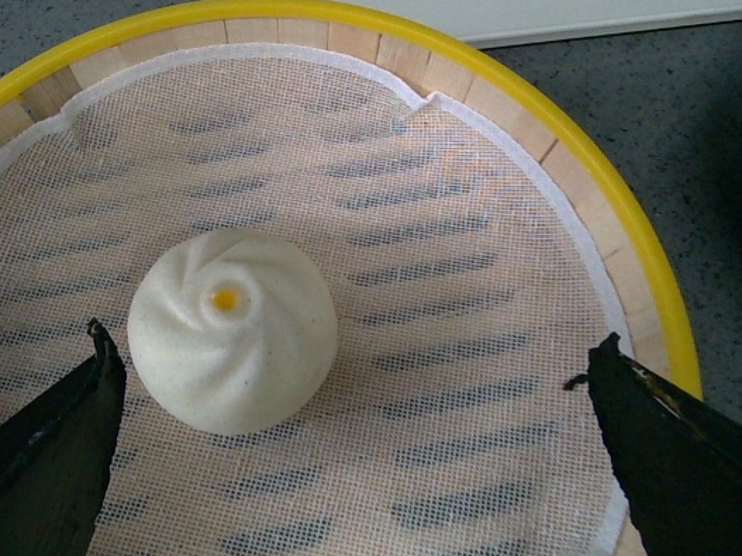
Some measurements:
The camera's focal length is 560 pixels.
Query: What's the depth of the basket in this frame? (Unit: centimetres)
Result: 17.3 centimeters.
Query: Can you estimate how wide the bun actually is? (Unit: centimetres)
Result: 5.3 centimeters.
Query: Can you tell how far the bun is from the camera? (Unit: centimetres)
Result: 13.2 centimeters.
